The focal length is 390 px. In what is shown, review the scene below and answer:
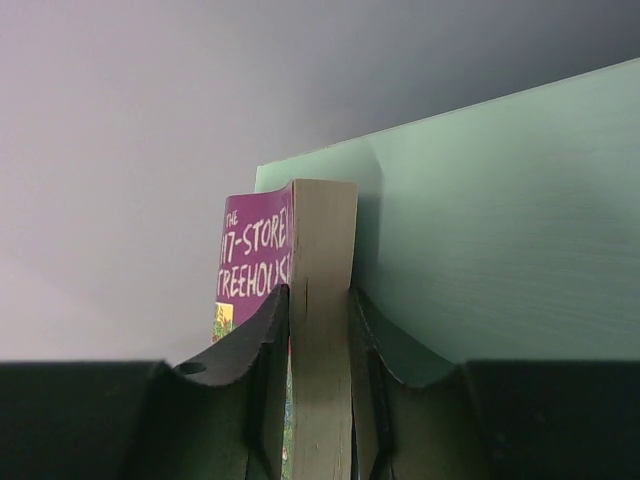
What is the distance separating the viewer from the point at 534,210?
9.7 centimetres

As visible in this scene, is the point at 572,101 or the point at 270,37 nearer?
the point at 572,101

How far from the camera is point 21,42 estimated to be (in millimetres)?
234

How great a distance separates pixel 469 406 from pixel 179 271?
0.446 m

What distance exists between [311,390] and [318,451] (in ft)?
0.075

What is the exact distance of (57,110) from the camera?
0.837 ft

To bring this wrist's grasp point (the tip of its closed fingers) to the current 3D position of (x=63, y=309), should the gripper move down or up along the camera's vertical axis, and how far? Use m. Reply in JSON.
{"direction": "down", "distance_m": 0.057}

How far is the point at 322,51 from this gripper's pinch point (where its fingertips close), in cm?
17.4

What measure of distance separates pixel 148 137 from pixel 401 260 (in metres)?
0.226

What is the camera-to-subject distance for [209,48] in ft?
0.757

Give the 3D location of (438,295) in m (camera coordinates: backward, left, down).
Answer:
(-0.116, -0.034, 0.015)

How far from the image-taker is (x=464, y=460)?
35mm

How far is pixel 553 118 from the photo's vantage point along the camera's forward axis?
0.096m

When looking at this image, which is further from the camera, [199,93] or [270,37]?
[199,93]

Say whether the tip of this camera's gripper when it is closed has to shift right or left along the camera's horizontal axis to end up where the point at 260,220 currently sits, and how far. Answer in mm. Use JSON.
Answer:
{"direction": "left", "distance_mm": 24}

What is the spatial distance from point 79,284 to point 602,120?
0.468 m

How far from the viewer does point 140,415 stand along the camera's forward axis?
0.034m

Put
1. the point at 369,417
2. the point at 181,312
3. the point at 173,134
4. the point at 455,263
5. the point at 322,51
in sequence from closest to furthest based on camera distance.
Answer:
the point at 369,417 → the point at 455,263 → the point at 322,51 → the point at 173,134 → the point at 181,312

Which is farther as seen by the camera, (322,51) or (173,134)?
(173,134)

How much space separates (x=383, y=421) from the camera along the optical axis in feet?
0.187

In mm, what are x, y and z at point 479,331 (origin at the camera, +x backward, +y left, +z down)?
(-105, -42, 23)

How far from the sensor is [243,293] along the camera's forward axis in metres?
0.165

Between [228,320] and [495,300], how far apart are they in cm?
11.6

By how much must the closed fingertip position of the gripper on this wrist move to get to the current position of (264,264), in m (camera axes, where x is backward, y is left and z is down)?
(-0.003, 0.021, -0.012)

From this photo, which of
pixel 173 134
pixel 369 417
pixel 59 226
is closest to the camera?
pixel 369 417

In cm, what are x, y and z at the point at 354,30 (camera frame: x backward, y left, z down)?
(-24.0, -1.9, -13.2)

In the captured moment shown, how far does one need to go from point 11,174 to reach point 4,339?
0.322m
